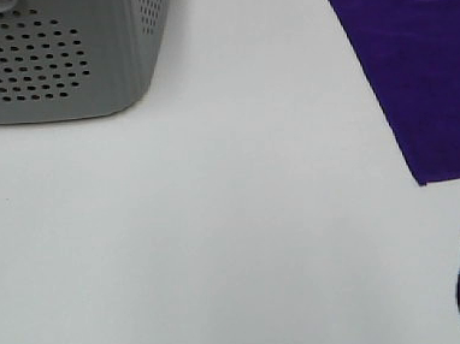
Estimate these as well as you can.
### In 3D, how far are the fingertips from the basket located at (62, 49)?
30.8 cm

